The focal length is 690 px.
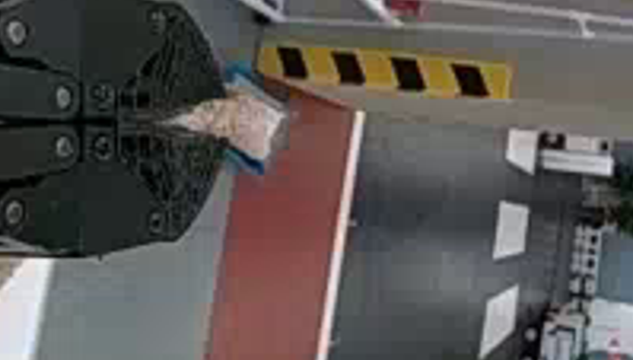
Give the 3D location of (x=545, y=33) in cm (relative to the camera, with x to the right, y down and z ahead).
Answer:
(58.5, -37.5, 168.1)

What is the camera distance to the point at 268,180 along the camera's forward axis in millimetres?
2459

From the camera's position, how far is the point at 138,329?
1898mm

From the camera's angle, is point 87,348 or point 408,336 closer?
point 87,348

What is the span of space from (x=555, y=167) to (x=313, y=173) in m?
6.66

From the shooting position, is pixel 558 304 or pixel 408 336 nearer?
pixel 408 336

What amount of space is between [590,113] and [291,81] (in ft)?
3.05

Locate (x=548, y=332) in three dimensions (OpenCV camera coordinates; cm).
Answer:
(304.7, 202.6, 886.0)

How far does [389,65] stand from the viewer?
2005 millimetres

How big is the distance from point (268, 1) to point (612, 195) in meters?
13.01

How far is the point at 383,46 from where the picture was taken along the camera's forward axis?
6.553 feet

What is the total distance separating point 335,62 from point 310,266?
103.5 cm

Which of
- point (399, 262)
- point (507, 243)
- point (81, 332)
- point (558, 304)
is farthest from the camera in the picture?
point (558, 304)

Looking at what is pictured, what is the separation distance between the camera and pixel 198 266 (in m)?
2.10

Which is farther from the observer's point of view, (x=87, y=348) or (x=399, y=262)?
(x=399, y=262)

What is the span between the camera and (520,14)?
180.6cm

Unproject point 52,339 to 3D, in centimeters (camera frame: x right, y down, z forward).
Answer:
(-54.6, 33.3, 163.4)

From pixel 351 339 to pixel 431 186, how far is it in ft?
4.09

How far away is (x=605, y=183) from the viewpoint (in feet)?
44.57

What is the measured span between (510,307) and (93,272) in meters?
6.54

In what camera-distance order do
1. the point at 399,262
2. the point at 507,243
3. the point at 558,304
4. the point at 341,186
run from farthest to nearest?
1. the point at 558,304
2. the point at 507,243
3. the point at 399,262
4. the point at 341,186

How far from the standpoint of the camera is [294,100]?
2539 millimetres

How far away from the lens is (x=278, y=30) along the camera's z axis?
84.33 inches
